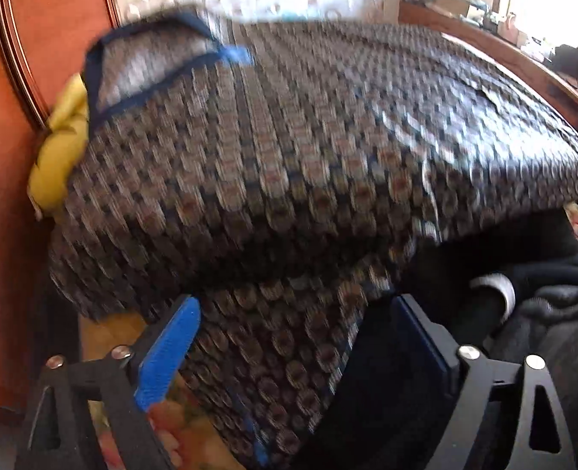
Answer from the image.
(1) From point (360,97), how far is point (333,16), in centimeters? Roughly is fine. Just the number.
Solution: 209
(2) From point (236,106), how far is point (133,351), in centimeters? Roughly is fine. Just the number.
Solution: 17
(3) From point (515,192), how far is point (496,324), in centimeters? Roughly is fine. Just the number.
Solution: 11
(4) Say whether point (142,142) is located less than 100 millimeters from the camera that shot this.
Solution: No
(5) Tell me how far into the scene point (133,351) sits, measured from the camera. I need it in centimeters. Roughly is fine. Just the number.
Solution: 7
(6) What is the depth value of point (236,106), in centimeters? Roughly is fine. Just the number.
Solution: 18
